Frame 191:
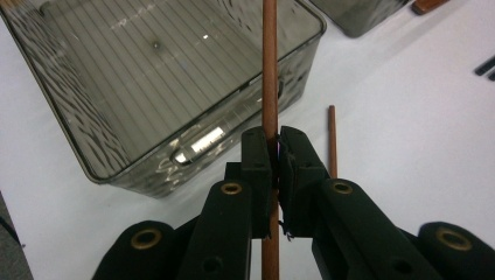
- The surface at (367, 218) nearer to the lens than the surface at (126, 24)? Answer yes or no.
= Yes
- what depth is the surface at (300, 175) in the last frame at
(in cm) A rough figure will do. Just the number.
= 8
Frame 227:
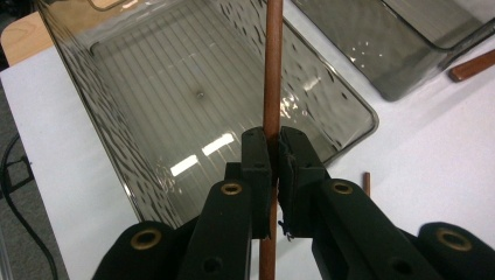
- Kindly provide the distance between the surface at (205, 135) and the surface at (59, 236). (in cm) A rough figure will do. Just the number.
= 15
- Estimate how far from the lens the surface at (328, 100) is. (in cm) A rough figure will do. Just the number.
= 19
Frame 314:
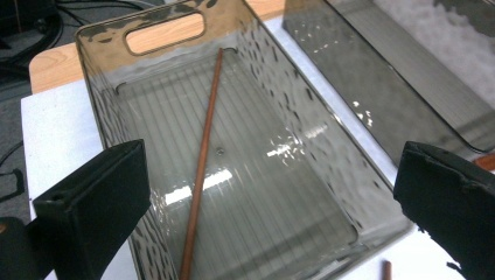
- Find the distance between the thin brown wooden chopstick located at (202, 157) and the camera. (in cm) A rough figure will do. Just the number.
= 24
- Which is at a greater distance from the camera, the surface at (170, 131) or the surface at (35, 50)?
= surface at (35, 50)
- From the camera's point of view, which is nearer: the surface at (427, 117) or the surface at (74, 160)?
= surface at (427, 117)
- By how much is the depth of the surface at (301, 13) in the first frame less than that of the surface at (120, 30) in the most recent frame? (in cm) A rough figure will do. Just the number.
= 8
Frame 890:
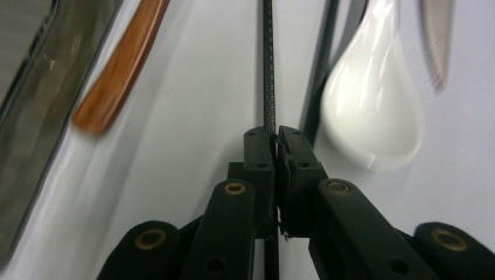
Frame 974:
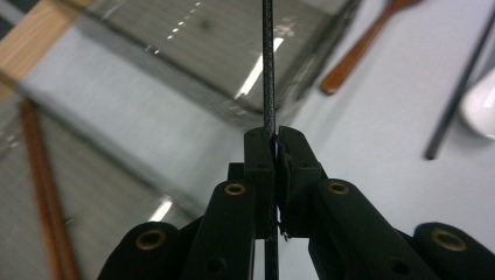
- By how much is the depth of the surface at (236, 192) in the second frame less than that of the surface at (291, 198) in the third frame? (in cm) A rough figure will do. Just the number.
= 16
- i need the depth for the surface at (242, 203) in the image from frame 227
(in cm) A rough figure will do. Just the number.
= 7
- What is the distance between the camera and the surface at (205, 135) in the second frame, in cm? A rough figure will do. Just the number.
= 24
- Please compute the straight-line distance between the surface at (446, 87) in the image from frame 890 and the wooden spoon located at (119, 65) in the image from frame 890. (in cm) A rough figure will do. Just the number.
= 16
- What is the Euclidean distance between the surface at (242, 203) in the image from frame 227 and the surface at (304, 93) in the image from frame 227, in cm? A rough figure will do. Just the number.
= 18
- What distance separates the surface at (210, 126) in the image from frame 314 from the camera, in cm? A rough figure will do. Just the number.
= 26
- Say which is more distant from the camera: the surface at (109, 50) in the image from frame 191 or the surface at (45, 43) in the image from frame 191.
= surface at (109, 50) in the image from frame 191
